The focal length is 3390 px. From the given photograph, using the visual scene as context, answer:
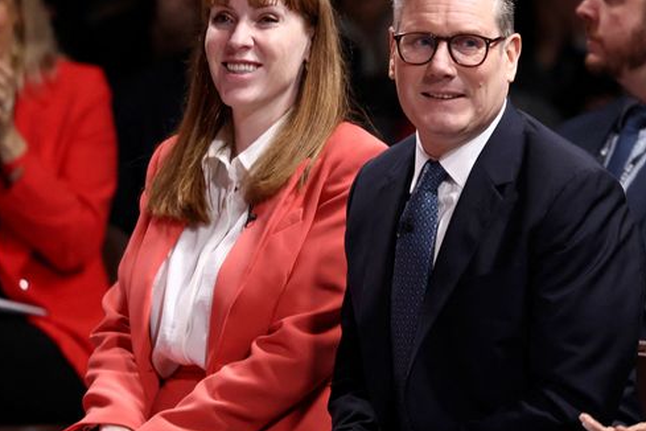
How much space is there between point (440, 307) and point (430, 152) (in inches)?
18.5

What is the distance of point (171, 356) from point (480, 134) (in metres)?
1.09

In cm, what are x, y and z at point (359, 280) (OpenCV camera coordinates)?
(7, 13, 672)

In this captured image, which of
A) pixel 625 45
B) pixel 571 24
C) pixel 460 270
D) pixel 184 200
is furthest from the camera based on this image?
pixel 571 24

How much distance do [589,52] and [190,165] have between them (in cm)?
202

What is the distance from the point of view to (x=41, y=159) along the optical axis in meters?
9.37

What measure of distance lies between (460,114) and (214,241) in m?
1.09

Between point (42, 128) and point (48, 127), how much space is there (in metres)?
0.02

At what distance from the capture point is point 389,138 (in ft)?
33.2

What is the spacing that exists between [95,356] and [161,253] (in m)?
0.28

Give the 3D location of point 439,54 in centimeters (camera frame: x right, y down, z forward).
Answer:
(22, -31, 650)

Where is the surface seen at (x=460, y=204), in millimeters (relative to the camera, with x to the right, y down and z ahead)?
(261, -21, 6442)

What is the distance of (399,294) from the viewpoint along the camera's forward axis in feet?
21.5

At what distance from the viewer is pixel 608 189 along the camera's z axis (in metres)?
6.40

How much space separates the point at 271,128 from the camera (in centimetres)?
758

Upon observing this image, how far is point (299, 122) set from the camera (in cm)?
750

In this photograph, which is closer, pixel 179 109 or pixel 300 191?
pixel 300 191

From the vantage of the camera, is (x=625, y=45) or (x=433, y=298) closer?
(x=433, y=298)

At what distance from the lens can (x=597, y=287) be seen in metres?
6.20

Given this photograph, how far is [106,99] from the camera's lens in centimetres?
960

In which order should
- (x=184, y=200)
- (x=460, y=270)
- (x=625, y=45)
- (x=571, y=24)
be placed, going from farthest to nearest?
(x=571, y=24), (x=625, y=45), (x=184, y=200), (x=460, y=270)

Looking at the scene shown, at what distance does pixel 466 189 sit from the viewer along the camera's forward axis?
647 cm

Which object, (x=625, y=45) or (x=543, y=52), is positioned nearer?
(x=625, y=45)
